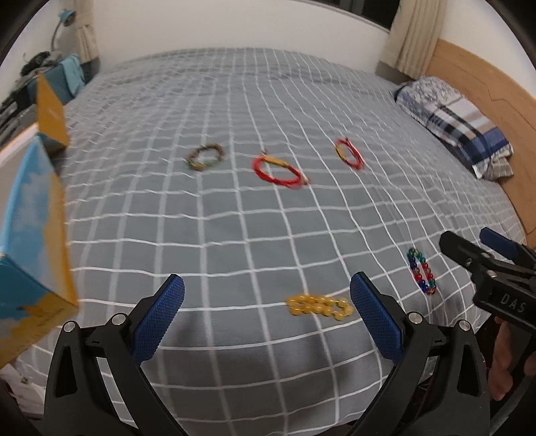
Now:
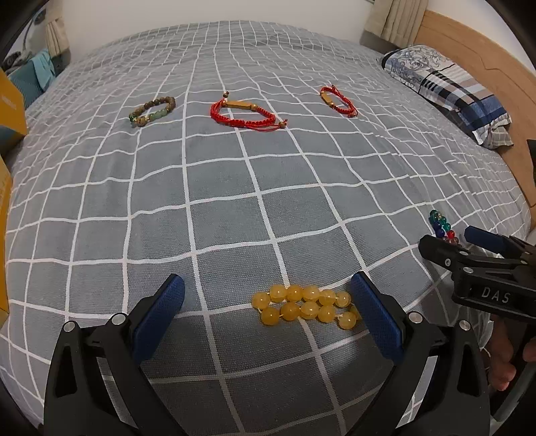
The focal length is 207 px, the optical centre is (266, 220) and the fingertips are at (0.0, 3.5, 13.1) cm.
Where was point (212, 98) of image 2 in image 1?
[253, 151]
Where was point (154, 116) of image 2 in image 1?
[208, 163]
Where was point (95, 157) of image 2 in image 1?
[166, 194]
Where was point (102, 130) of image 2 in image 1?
[162, 167]
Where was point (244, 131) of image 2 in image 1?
[280, 188]
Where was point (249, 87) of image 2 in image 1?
[280, 141]
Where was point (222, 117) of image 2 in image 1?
[264, 174]
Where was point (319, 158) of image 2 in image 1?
[330, 211]
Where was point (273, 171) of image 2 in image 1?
[299, 221]
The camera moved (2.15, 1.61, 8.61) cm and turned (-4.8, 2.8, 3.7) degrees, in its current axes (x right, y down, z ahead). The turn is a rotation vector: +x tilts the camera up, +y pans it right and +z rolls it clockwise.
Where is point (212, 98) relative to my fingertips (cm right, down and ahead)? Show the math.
Same point in image 1: (253, 151)
Lens distortion: too large to triangulate
Depth by eye ≈ 21.0 cm
Right of the camera ≈ -6.5 cm
Down from the camera ≈ -14.5 cm
From the fingertips = (right, down, depth) - fingertips = (-6.5, -14.5, 21.0) - (0.0, 3.5, 13.1) = (-6.5, -18.0, 7.9) cm
Is that point where the fingertips would close? no
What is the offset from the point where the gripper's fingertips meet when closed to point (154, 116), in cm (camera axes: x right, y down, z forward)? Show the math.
Same point in image 1: (208, 163)
Lens distortion: too large to triangulate
Depth by eye ≈ 17.9 cm
Right of the camera ≈ -12.2 cm
Down from the camera ≈ -11.3 cm
From the fingertips = (right, down, depth) - fingertips = (-12.2, -11.3, 17.9) - (0.0, 3.5, 13.1) = (-12.2, -14.8, 4.8) cm
Is that point where the fingertips would close? no
